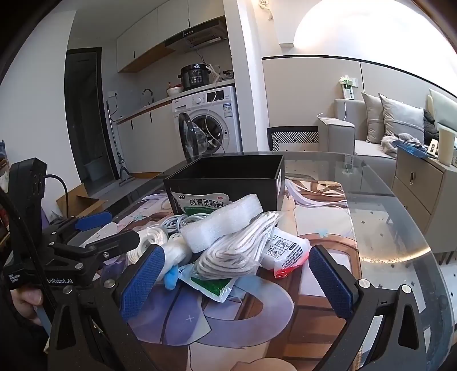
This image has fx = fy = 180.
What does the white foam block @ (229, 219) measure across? approximately 0.03 meters
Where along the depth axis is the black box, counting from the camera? approximately 0.33 meters
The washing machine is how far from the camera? approximately 1.27 meters
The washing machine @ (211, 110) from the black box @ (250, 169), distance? approximately 1.17 meters
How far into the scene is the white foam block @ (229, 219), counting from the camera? approximately 0.17 meters
